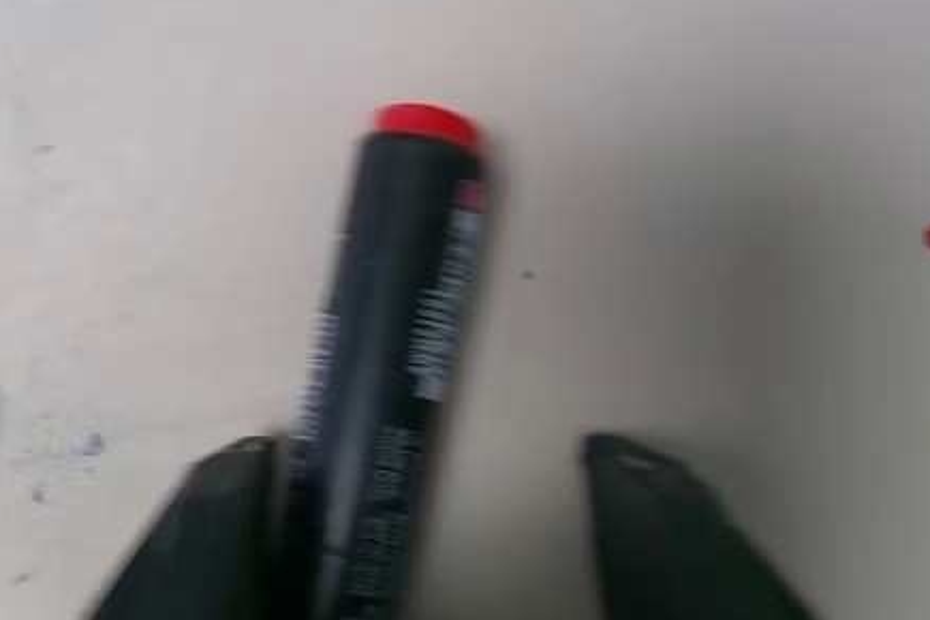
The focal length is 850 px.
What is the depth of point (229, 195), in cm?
13.1
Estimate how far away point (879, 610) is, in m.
0.119
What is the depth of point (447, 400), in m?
0.126
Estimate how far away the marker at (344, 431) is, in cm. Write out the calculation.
True size ~ 1.8 cm
Edge pixels: (300, 421), (425, 450)
Size in pixels = sqrt((425 - 300)**2 + (450 - 421)**2) = 128 px
Depth = focal length * true size / size in pixels = 850 * 1.8 / 128 = 12.0 cm
